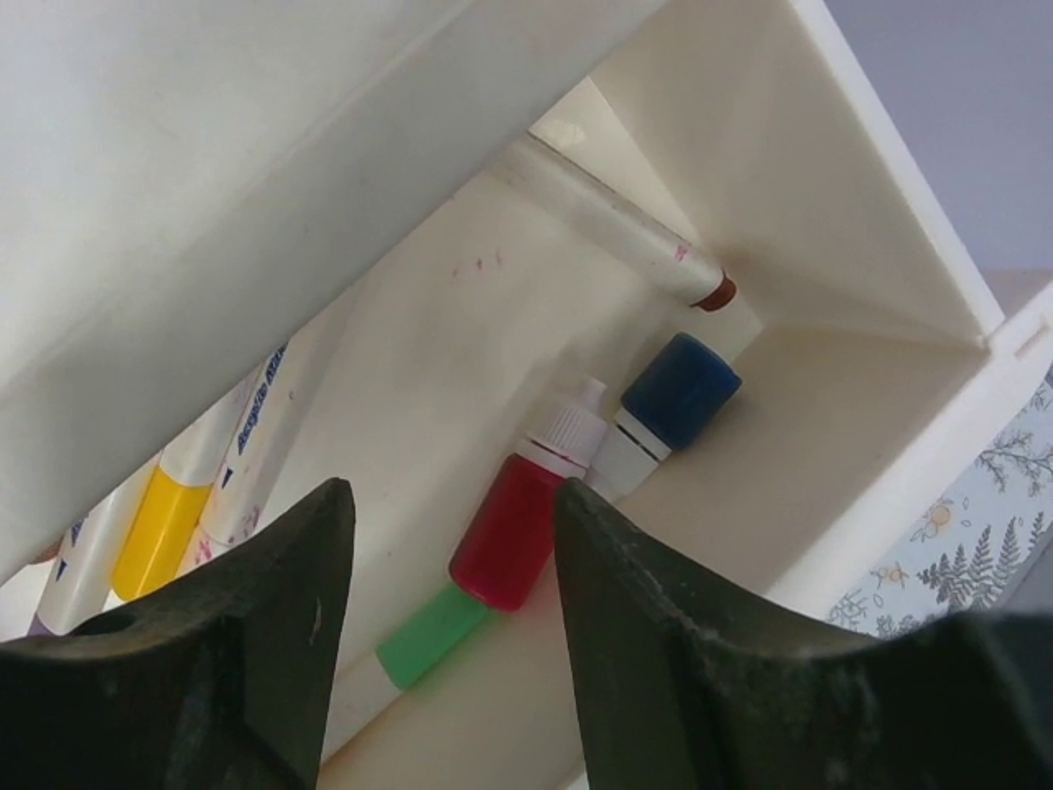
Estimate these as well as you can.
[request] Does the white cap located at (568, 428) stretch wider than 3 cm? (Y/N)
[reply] N
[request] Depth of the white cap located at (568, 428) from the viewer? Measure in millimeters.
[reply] 171
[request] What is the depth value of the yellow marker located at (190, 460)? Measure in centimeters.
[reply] 15.5
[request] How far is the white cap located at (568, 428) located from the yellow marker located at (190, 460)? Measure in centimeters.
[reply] 8.7
